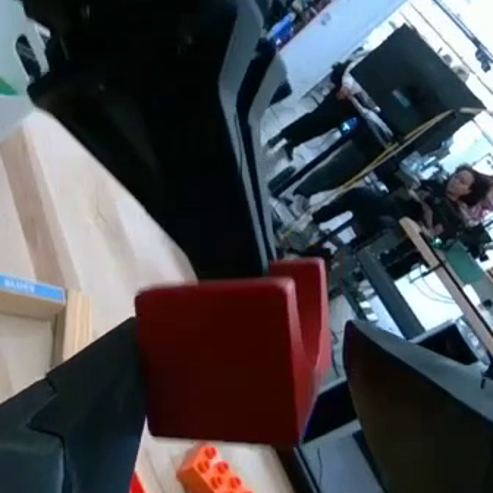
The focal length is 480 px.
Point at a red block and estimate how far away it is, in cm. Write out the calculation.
Pixel: (234, 333)
Edge pixels: (229, 281), (243, 440)
Size in pixels = √((243 − 229)² + (440 − 281)²) = 160 px
Real size ≈ 3.2 cm
Distance = focal length × real size / size in pixels = 480 × 3.2 / 160 = 9.6 cm
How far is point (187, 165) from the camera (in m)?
0.13
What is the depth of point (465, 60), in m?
3.83
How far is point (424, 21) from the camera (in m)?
3.99
